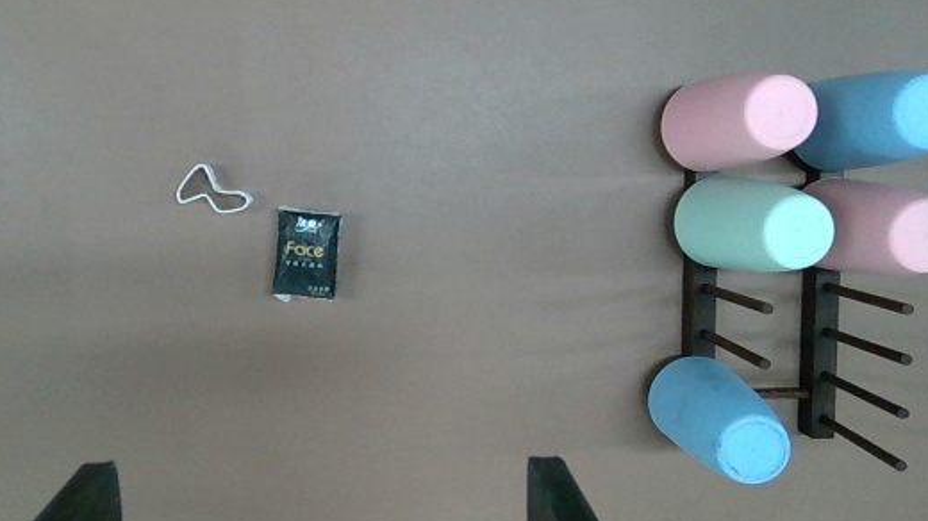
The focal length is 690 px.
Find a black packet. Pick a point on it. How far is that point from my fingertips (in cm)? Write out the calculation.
Where the fingertips would meet: pixel (324, 471), depth: about 16.4 cm
Black packet: pixel (307, 234), depth: about 57.9 cm
Forward = object depth - fingertip depth = 57.9 - 16.4 = 41.5 cm
Right of the fingertips: about -4.1 cm
Down from the fingertips: about -4.8 cm
Total distance = sqrt(forward^2 + right^2 + down^2) = sqrt(41.5^2 + (-4.1)^2 + (-4.8)^2) = 42.0 cm
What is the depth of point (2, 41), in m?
0.595
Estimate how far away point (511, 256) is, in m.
0.601
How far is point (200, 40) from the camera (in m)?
0.592
